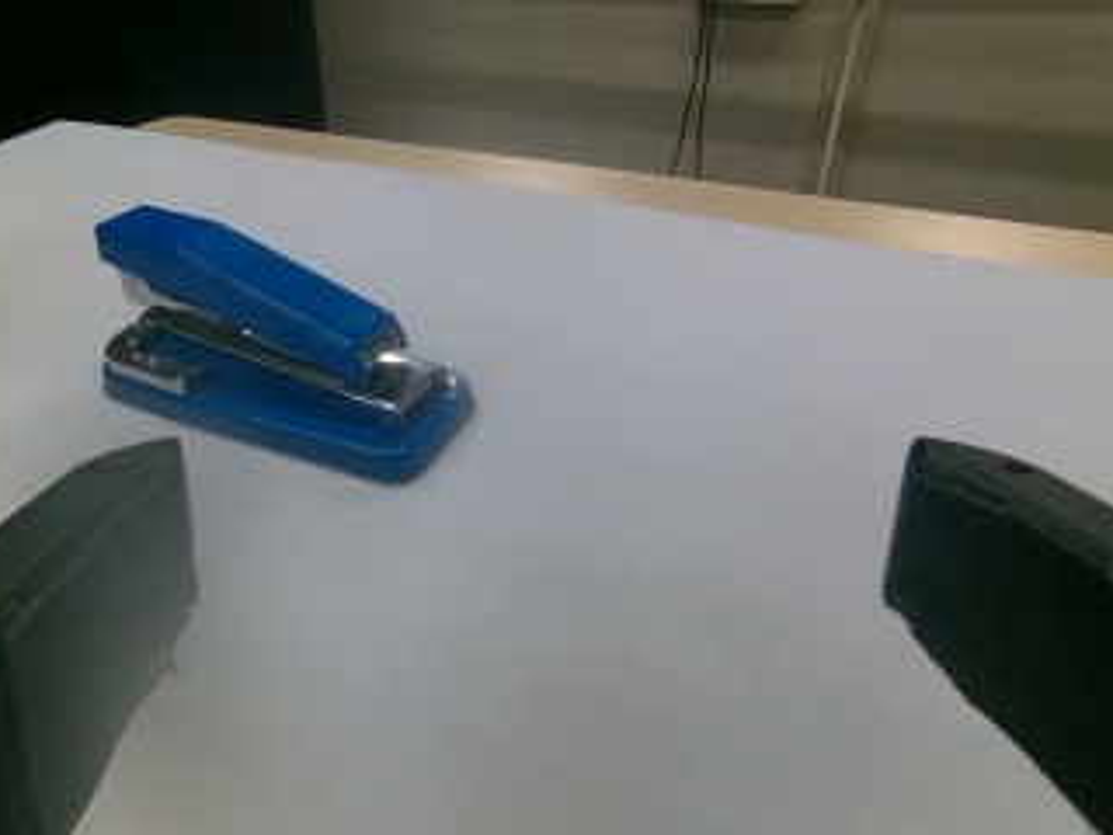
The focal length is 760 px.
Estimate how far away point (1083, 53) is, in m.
1.109
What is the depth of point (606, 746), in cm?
15.8
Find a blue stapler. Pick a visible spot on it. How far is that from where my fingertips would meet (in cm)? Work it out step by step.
Where the fingertips would meet: at (528, 460), depth ≈ 11.2 cm
Blue stapler: at (255, 356), depth ≈ 24.5 cm
Forward = object depth - fingertip depth = 24.5 - 11.2 = 13.3 cm
Right of the fingertips ≈ -7.8 cm
Down from the fingertips ≈ -2.6 cm
Straight-line distance = √(forward² + right² + down²) = √(13.3² + (-7.8)² + (-2.6)²) = 15.6 cm
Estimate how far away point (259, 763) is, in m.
0.160
